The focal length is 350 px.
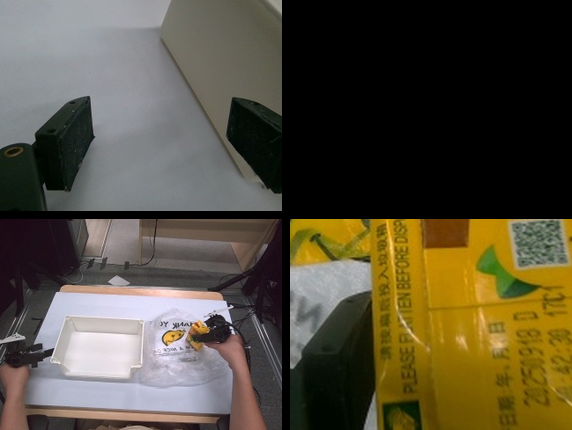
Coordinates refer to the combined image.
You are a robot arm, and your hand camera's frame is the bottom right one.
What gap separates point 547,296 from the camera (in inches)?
3.16

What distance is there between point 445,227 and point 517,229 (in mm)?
18

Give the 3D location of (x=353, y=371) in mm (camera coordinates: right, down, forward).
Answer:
(-17, 10, 78)

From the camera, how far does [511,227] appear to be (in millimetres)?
83

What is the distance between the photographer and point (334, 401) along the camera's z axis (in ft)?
0.247

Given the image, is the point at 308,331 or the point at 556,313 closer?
the point at 556,313

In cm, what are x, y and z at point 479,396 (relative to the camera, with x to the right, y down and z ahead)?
(1.1, 1.6, 8.0)

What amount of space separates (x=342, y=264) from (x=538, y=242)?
0.122m

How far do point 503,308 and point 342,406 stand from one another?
0.137 ft

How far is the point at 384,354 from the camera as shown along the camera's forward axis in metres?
0.074

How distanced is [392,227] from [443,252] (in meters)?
0.015

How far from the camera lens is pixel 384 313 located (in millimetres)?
79

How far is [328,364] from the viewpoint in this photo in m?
0.073

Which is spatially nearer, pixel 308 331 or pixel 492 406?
pixel 492 406

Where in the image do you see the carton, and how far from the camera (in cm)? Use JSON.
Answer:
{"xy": [489, 289], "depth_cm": 8.2}

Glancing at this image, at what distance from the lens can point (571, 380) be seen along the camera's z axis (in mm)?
78

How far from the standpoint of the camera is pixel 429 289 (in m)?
0.085
